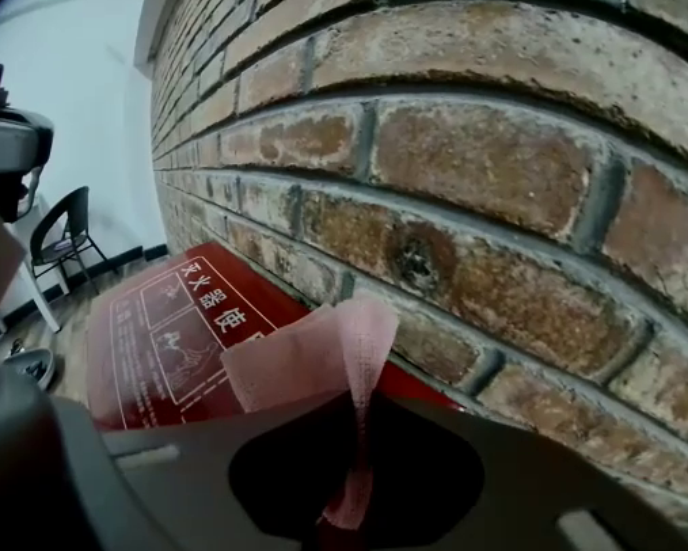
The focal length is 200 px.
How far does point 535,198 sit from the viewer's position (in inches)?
2.53

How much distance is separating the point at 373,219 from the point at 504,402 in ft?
0.50

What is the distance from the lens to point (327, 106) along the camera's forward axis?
11.7 centimetres

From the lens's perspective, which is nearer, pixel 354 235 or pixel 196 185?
pixel 354 235

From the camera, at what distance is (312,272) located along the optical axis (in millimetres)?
187

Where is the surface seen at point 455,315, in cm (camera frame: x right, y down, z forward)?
(6.5, 2.3, 10.8)

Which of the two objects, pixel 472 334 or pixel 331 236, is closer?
pixel 472 334

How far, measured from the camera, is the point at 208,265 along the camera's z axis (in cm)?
22.6

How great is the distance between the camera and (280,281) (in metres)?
0.23

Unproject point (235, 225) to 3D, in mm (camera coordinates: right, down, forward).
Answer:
(-153, -71, 274)

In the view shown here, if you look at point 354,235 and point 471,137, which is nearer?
point 471,137

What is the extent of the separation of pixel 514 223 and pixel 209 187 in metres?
0.40

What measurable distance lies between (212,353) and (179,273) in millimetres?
143

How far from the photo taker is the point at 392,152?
0.10 metres

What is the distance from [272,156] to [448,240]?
167mm

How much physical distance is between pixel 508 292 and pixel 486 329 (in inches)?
1.01

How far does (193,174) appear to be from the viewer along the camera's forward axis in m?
0.36

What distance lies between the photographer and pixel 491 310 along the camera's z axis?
0.302 feet

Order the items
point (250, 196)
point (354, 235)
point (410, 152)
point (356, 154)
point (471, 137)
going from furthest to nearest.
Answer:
point (250, 196), point (354, 235), point (356, 154), point (410, 152), point (471, 137)

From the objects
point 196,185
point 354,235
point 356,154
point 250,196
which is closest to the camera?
point 356,154

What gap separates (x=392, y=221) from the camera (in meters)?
0.12

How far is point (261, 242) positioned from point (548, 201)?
25.3 centimetres

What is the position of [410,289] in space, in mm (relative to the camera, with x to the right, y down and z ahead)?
(42, 9, 124)
